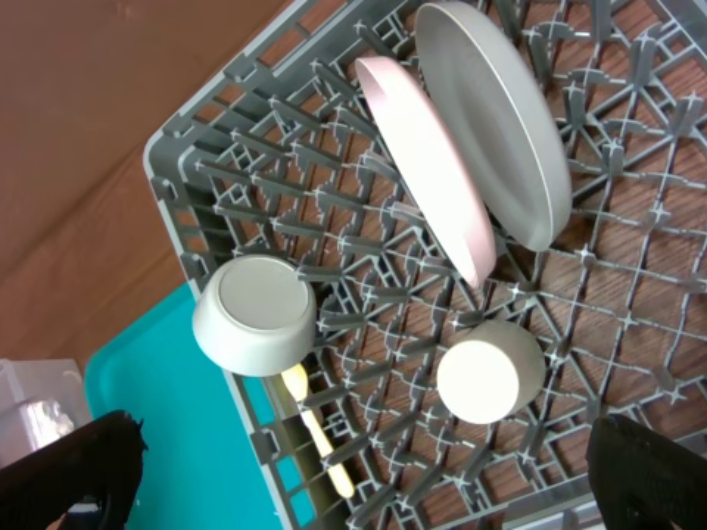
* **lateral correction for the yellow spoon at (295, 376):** left
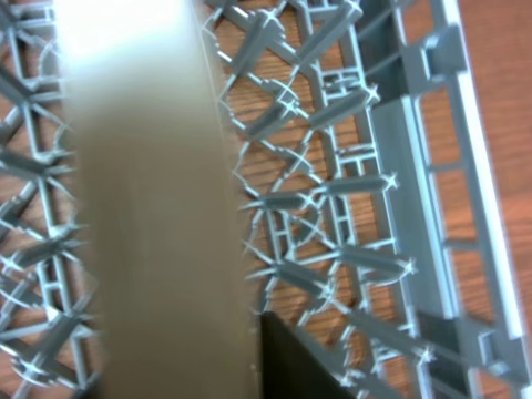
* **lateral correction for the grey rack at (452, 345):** right
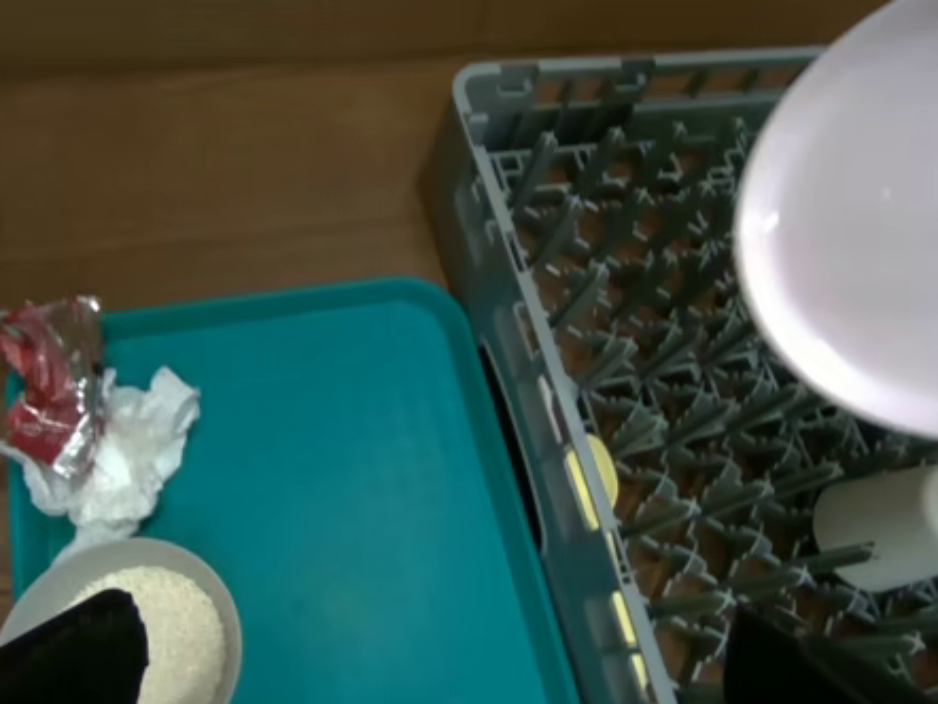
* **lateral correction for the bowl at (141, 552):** left
